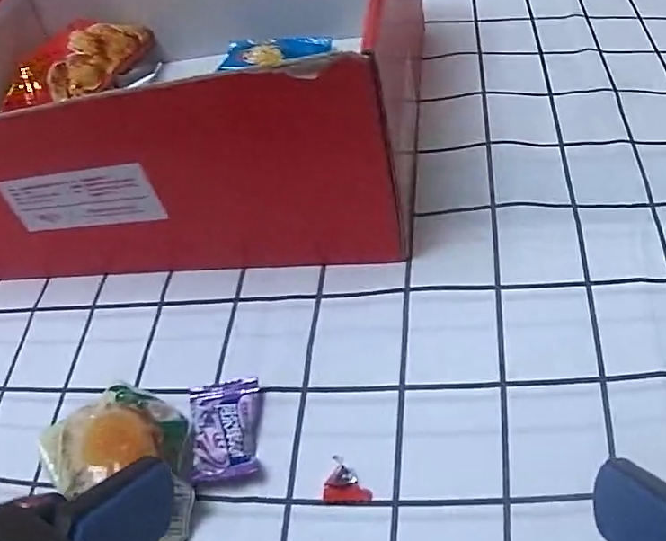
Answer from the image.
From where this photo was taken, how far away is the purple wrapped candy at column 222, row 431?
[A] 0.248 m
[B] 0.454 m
A

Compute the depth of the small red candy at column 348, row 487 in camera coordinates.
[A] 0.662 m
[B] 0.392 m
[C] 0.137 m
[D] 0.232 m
D

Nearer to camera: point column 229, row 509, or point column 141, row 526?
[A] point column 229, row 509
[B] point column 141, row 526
B

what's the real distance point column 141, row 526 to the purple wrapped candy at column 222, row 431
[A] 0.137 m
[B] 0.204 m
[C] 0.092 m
A

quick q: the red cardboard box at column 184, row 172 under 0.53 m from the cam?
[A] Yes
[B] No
A

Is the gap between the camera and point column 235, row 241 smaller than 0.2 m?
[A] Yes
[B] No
B

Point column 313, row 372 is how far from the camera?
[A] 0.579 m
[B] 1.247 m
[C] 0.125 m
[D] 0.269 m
D

